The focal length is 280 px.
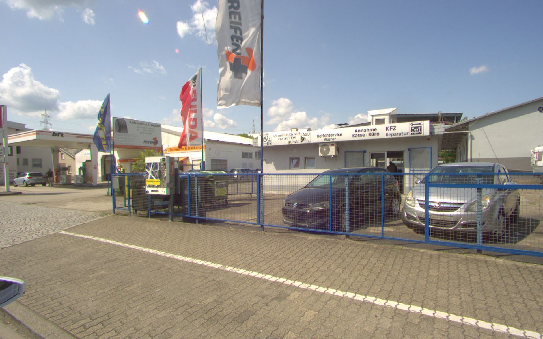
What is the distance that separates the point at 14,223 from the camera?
7981 millimetres

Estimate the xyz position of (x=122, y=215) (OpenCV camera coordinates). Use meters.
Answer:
(-4.95, 1.29, 9.22)

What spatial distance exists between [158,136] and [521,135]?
103 feet

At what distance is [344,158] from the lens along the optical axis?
14.7m

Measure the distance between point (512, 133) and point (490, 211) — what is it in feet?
93.6

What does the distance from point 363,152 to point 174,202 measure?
997 centimetres

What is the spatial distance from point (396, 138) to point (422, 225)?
8766 millimetres

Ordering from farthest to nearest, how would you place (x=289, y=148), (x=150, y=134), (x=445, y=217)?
1. (x=289, y=148)
2. (x=150, y=134)
3. (x=445, y=217)

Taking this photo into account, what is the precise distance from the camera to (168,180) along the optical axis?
24.8 ft

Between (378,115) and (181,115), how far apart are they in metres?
69.8

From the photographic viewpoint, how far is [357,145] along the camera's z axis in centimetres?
1438

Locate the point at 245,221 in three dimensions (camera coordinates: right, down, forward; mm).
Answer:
(-770, 1295, 8028)

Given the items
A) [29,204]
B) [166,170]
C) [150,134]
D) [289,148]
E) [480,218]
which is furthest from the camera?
[289,148]

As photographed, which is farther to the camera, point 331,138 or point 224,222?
point 331,138

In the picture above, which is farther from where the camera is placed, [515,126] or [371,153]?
[515,126]

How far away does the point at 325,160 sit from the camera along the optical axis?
15.3 metres

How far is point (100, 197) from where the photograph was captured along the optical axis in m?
15.7

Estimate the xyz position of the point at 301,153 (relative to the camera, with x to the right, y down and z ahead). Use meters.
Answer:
(1.69, -1.18, 16.05)

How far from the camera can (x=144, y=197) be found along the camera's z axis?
28.5 feet

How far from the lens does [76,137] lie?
26367 mm

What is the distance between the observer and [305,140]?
1512 cm

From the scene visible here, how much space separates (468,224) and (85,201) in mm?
15106

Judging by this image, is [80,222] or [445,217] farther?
[80,222]
